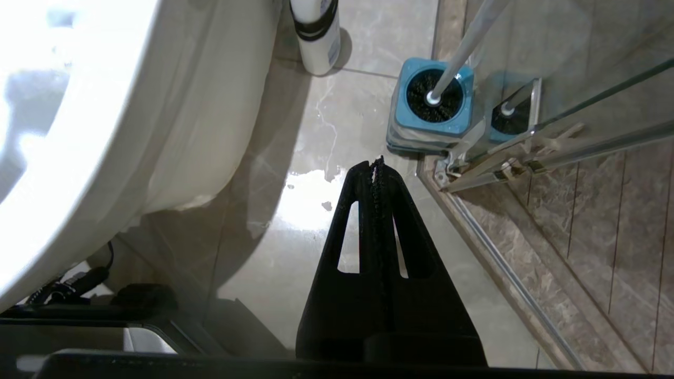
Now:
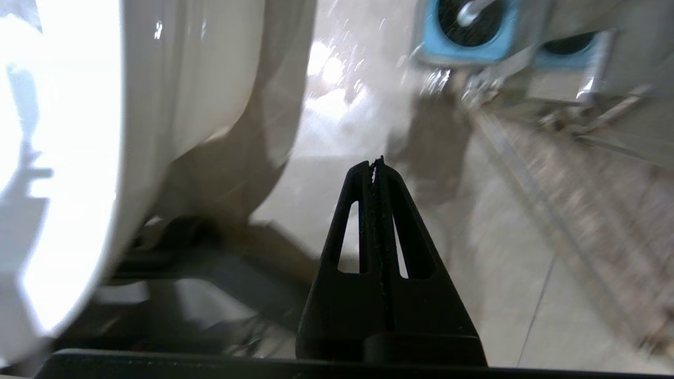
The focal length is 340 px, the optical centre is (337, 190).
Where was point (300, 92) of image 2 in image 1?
[285, 169]
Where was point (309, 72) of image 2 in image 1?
[295, 152]
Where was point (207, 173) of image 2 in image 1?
[178, 242]
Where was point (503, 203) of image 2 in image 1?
[478, 287]
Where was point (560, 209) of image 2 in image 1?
[533, 295]
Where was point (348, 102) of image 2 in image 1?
[329, 180]
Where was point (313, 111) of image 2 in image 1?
[294, 187]
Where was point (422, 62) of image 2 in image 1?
[394, 147]
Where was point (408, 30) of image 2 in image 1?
[383, 125]
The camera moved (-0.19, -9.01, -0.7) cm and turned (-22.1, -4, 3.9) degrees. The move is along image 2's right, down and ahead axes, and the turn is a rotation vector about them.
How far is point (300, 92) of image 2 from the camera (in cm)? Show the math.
In image 1: (285, 169)
Lens distortion: small
Without the rotation = (285, 169) rotated by (22.1, 4, -3.9) degrees = (299, 31)
Disparity in y = 31 - 92 = -61 px
Pixels from centre = 31 - 190 = -159 px
Depth = (focal length * move down - pixels from centre * move ahead) / disparity = (340 * (-9.01) - (-159) * (-0.7)) / (-61) = (-3063.4 - 111.3) / (-61) = -3174.7 / (-61) = 52.0 cm
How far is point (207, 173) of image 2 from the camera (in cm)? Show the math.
In image 1: (178, 242)
Lens distortion: small
Without the rotation = (178, 242) rotated by (22.1, 4, -3.9) degrees = (204, 119)
Disparity in y = 119 - 173 = -54 px
Pixels from centre = 119 - 190 = -71 px
Depth = (focal length * move down - pixels from centre * move ahead) / disparity = (340 * (-9.01) - (-71) * (-0.7)) / (-54) = (-3063.4 - 49.7) / (-54) = -3113.1 / (-54) = 57.6 cm
